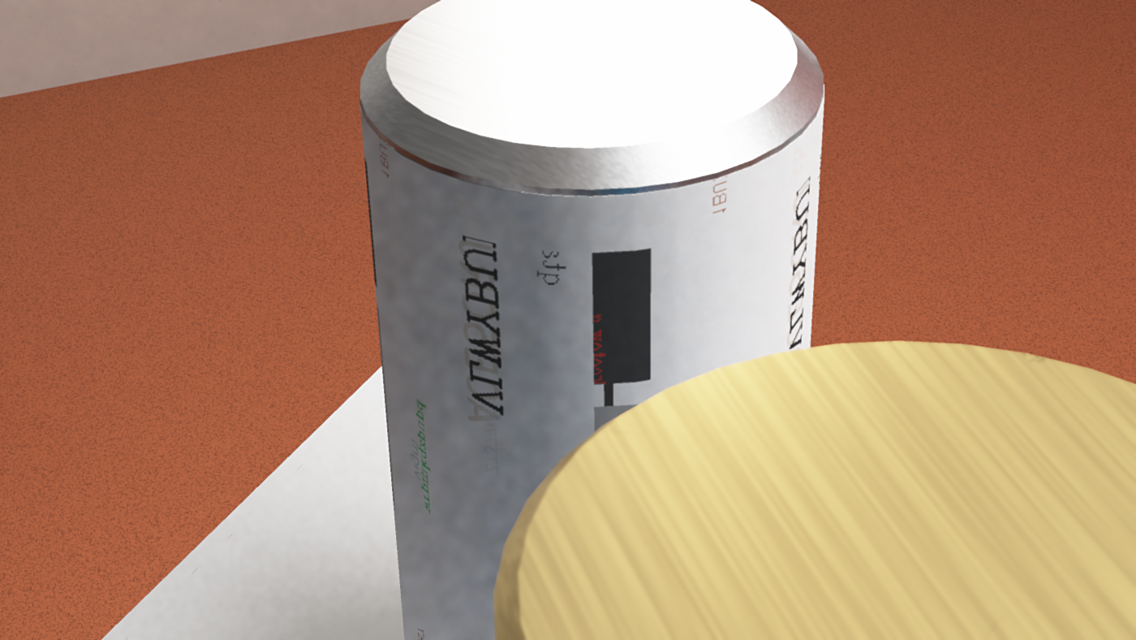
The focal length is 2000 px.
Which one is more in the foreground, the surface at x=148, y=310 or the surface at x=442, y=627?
That would be the surface at x=442, y=627.
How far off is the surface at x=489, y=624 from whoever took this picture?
That's 30.3 centimetres.
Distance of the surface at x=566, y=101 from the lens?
27.0 centimetres.
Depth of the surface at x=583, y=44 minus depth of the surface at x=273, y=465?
Approximately -225.0 centimetres.
